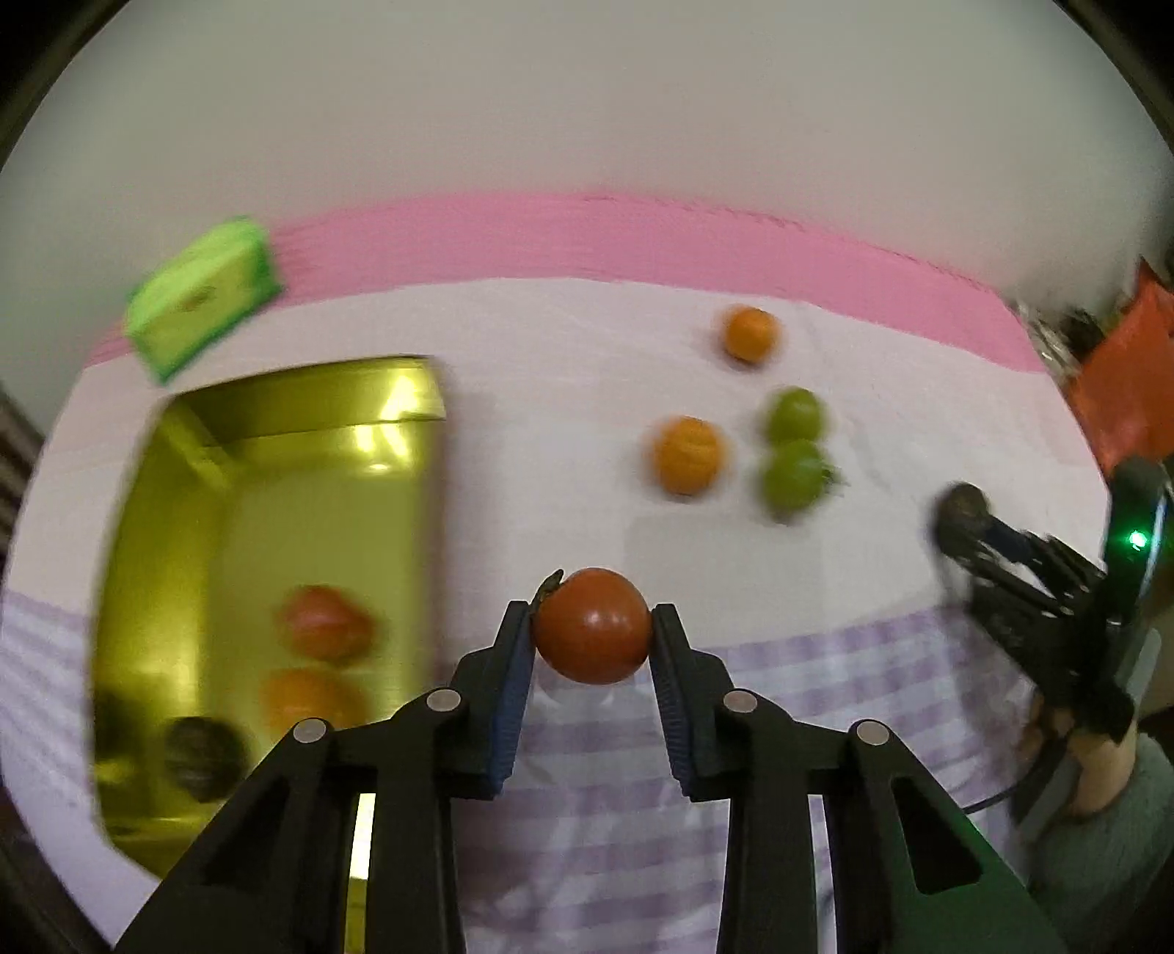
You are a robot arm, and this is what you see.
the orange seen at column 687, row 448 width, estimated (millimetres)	33
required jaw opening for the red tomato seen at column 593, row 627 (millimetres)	29
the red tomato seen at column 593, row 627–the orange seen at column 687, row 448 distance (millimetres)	111
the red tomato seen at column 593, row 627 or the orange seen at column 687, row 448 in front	red tomato
